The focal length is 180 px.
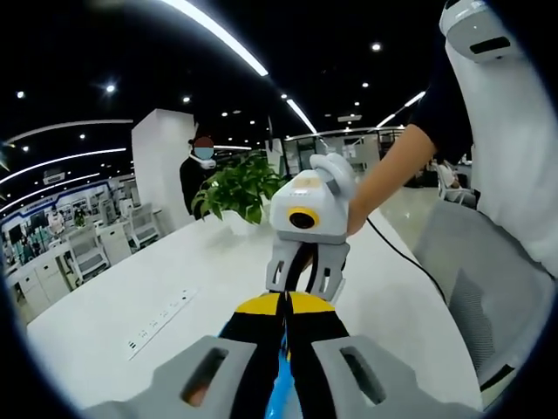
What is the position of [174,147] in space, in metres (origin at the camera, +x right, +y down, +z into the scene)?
(-1.974, -1.147, 2.804)

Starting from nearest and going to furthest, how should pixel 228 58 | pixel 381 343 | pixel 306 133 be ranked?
pixel 381 343, pixel 228 58, pixel 306 133

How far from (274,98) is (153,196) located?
3404mm

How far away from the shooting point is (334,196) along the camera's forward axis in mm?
158

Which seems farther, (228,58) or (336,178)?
(228,58)

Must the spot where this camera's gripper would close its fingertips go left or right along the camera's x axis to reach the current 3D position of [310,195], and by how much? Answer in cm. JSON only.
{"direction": "right", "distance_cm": 2.0}

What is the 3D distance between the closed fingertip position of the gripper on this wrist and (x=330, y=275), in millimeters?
67

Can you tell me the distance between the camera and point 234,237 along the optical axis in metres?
0.779

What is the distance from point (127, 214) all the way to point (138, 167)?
3.945 ft

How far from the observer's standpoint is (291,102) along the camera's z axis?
13.071 feet

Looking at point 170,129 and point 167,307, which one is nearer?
point 167,307

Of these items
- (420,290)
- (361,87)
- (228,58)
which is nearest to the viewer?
(420,290)

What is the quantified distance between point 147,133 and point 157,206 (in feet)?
4.509

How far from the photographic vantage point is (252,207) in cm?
70.9

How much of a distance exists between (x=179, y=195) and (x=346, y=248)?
3.269 meters

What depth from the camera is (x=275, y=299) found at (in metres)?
0.102

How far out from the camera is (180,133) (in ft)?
9.624

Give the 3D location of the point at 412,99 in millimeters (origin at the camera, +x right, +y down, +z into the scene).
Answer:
(3674, -3133, 3510)

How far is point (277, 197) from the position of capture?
0.161m

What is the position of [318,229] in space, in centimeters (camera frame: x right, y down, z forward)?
(3.3, 1.8, 16.5)

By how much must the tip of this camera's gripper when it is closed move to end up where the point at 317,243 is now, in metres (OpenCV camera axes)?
(0.033, -0.023, 0.074)

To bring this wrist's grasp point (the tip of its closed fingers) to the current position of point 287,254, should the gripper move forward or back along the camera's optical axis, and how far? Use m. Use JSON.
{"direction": "forward", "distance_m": 0.078}

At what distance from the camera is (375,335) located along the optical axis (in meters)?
0.216

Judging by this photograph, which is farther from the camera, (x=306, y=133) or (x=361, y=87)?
(x=306, y=133)

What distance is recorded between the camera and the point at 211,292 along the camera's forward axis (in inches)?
15.93

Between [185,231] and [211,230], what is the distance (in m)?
0.197

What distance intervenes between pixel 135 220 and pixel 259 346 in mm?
2848
